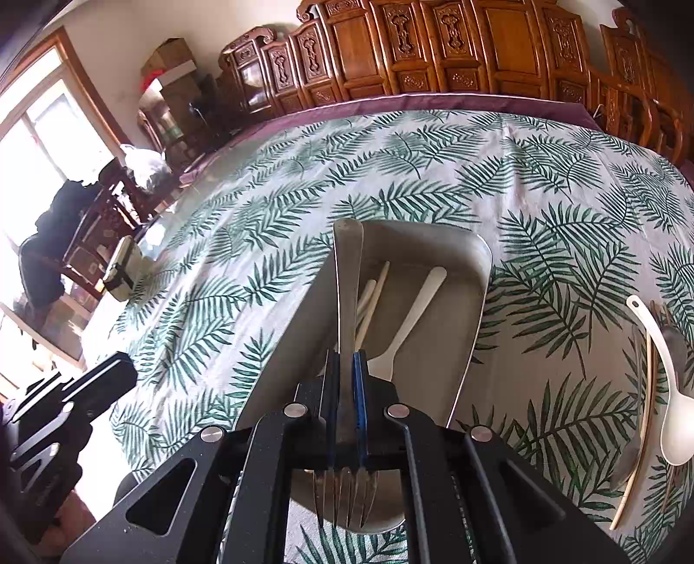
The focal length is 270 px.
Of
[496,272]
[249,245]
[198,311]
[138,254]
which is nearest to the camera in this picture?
[496,272]

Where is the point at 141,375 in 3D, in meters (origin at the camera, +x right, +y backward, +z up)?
(-0.293, -0.287, -0.117)

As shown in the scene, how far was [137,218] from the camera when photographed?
1126 mm

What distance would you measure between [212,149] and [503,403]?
1.763m

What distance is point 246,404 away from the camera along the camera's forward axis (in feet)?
0.515

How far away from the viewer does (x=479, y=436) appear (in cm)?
6.4

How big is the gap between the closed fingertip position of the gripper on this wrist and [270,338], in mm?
144

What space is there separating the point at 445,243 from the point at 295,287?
0.520ft

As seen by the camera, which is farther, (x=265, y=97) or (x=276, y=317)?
(x=265, y=97)

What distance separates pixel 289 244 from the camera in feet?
1.073

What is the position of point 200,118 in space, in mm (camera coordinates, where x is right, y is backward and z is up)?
(-914, -1229, 1098)

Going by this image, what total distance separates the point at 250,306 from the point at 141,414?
0.219m

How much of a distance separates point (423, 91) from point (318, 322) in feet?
3.911

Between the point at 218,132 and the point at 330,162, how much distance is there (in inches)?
57.40

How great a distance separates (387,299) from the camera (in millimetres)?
231

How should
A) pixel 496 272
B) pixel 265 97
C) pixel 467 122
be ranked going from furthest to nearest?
pixel 265 97 > pixel 467 122 > pixel 496 272

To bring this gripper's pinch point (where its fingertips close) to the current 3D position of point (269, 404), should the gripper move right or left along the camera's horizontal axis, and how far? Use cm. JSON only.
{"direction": "left", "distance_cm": 5.5}

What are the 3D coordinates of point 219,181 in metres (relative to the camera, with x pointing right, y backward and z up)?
(-0.326, -0.592, 0.288)

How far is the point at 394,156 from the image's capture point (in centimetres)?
37.6

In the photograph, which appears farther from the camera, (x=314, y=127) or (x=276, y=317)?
(x=314, y=127)

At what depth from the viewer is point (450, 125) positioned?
15.64 inches

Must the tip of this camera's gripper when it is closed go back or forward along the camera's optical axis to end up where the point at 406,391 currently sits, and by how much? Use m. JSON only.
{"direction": "forward", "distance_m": 0.054}

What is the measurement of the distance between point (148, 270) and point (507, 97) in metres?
1.274

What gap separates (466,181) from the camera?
292 mm

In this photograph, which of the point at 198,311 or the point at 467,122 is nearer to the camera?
the point at 198,311

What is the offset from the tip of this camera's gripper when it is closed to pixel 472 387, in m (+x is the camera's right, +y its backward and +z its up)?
(0.090, -0.039, -0.032)

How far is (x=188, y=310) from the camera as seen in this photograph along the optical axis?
0.322 m
